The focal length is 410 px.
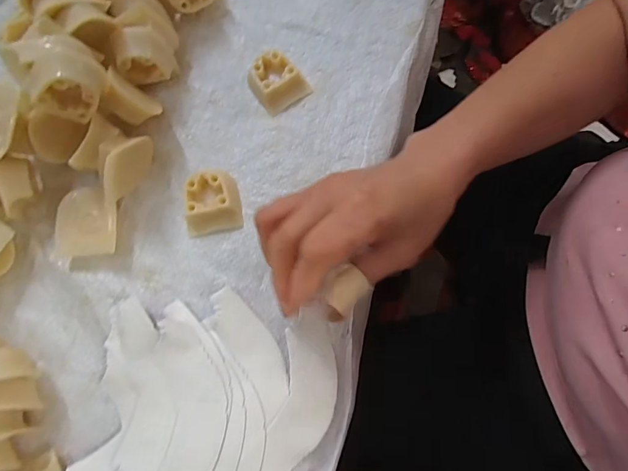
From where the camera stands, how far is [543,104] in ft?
0.859

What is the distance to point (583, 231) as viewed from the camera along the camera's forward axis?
27.5 cm

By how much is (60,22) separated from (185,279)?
17.7 centimetres

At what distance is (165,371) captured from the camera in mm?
262

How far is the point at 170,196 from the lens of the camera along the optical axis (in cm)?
29.9

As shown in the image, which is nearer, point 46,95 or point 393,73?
point 46,95

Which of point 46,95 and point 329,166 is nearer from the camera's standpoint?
point 46,95

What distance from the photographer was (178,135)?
309mm

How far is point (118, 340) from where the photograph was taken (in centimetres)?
26.8

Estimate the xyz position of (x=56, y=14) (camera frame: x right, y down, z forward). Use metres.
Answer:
(-0.157, -0.135, 0.257)

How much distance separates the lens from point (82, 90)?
0.247 m

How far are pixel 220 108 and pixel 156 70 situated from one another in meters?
0.050

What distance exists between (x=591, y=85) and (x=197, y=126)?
0.275m

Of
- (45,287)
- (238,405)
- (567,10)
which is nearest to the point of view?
(238,405)

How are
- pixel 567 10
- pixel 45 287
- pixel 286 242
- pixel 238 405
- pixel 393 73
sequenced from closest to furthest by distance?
pixel 286 242
pixel 238 405
pixel 45 287
pixel 393 73
pixel 567 10

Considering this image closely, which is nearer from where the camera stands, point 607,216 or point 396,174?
point 396,174

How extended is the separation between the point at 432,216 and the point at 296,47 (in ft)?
0.607

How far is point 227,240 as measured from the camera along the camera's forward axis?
11.40 inches

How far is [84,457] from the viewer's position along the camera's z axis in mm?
253

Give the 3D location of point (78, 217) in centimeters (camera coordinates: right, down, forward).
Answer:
(-15.8, -1.2, 28.2)

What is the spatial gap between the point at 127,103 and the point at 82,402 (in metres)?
0.193

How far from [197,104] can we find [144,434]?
230mm

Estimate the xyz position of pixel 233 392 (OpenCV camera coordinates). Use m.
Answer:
(-0.050, 0.097, 0.258)
